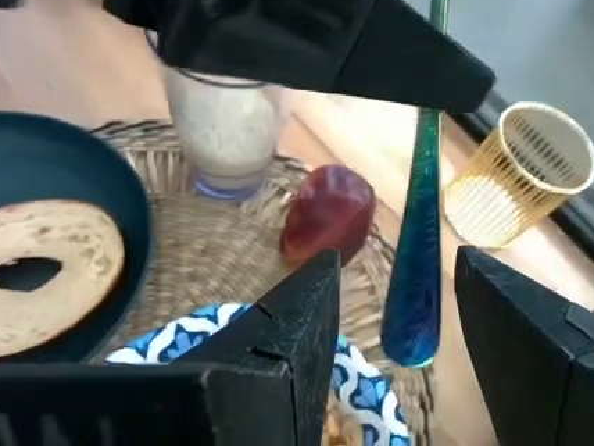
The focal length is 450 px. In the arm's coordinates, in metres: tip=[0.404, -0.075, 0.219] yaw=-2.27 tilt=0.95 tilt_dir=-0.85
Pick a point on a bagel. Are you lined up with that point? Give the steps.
Bagel: at (20, 259)
Where the gripper would land, going straight down: (308, 404)
Offset right in the picture ≈ -0.182 m
Offset up in the picture ≈ 0.069 m
Picture right, in the arm's axes = (cos(yaw), sin(yaw)) = (cos(-2.27), sin(-2.27)) = (-0.644, -0.765)
Picture up, in the arm's axes = (-sin(yaw), cos(yaw)) = (0.765, -0.644)
Move = offset right · picture right + offset up · picture up = -0.182 · (-0.644, -0.765) + 0.069 · (0.765, -0.644) = (0.170, 0.095) m
Goal = tip + move = (0.404, -0.075) + (0.170, 0.095) = (0.574, 0.020) m
Distance to move = √(0.170² + 0.095²) = 0.195 m
Lined up (within 0.02 m)? 0.195 ≥ 0.02, so no
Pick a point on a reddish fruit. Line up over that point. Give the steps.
Reddish fruit: at (328, 210)
Where the gripper would land, going straight down: (308, 404)
Offset right in the picture ≈ 0.000 m
Offset up in the picture ≈ 0.111 m
Picture right, in the arm's axes = (cos(yaw), sin(yaw)) = (cos(-2.27), sin(-2.27)) = (-0.644, -0.765)
Picture up, in the arm's axes = (-sin(yaw), cos(yaw)) = (0.765, -0.644)
Move = offset right · picture right + offset up · picture up = 0.000 · (-0.644, -0.765) + 0.111 · (0.765, -0.644) = (0.085, -0.071) m
Goal = tip + move = (0.404, -0.075) + (0.085, -0.071) = (0.489, -0.146) m
Distance to move = √(0.085² + (-0.071)²) = 0.111 m
Lined up to begin with (within 0.02 m)? 0.111 ≥ 0.02, so no
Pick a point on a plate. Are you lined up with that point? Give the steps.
Plate: at (77, 167)
Where the gripper would land, going straight down: (308, 404)
Offset right in the picture ≈ -0.170 m
Offset up in the picture ≈ 0.135 m
Picture right, in the arm's axes = (cos(yaw), sin(yaw)) = (cos(-2.27), sin(-2.27)) = (-0.644, -0.765)
Picture up, in the arm's axes = (-sin(yaw), cos(yaw)) = (0.765, -0.644)
Move = offset right · picture right + offset up · picture up = -0.170 · (-0.644, -0.765) + 0.135 · (0.765, -0.644) = (0.213, 0.043) m
Goal = tip + move = (0.404, -0.075) + (0.213, 0.043) = (0.617, -0.032) m
Distance to move = √(0.213² + 0.043²) = 0.217 m
Lined up (within 0.02 m)? 0.217 ≥ 0.02, so no
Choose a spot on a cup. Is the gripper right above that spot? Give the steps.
Cup: at (522, 172)
Where the gripper would land, going straight down: (308, 404)
Offset right in the picture ≈ 0.130 m
Offset up in the picture ≈ 0.139 m
Picture right, in the arm's axes = (cos(yaw), sin(yaw)) = (cos(-2.27), sin(-2.27)) = (-0.644, -0.765)
Picture up, in the arm's axes = (-sin(yaw), cos(yaw)) = (0.765, -0.644)
Move = offset right · picture right + offset up · picture up = 0.130 · (-0.644, -0.765) + 0.139 · (0.765, -0.644) = (0.023, -0.189) m
Goal = tip + move = (0.404, -0.075) + (0.023, -0.189) = (0.427, -0.264) m
Distance to move = √(0.023² + (-0.189)²) = 0.190 m
Lined up (within 0.02 m)? 0.190 ≥ 0.02, so no
